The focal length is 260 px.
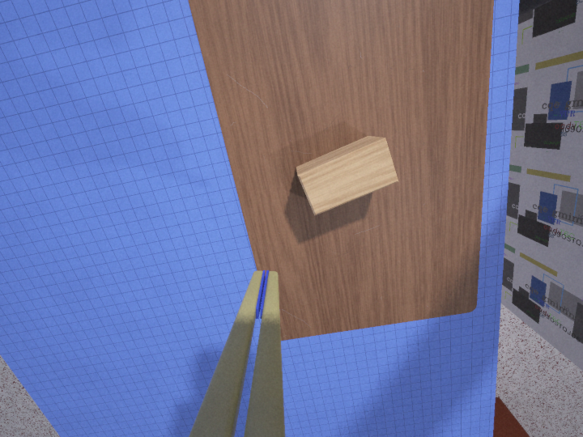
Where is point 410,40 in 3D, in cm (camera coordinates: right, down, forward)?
(9.2, -13.8, 20.4)

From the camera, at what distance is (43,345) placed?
30.0 centimetres

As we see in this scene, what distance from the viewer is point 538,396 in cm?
138.9

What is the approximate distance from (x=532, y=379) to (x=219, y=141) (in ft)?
6.35

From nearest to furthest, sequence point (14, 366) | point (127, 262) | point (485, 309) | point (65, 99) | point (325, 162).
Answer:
point (325, 162) → point (65, 99) → point (127, 262) → point (485, 309) → point (14, 366)

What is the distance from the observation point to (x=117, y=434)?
0.35m

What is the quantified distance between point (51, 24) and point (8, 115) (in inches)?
3.32

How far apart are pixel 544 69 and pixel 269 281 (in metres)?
0.77

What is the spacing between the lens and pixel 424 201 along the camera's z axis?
246 millimetres

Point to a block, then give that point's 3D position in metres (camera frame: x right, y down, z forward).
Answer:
(347, 173), at (0.041, -0.033, 0.191)

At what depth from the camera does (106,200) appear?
0.803ft

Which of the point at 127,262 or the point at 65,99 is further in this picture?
the point at 127,262

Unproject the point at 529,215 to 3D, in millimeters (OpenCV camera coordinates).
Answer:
(596, -7, 660)

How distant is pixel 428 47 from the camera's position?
8.09 inches

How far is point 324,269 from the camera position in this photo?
10.57 inches

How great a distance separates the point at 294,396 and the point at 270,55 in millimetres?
370

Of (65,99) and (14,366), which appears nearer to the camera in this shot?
(65,99)

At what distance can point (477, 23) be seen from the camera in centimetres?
20.0
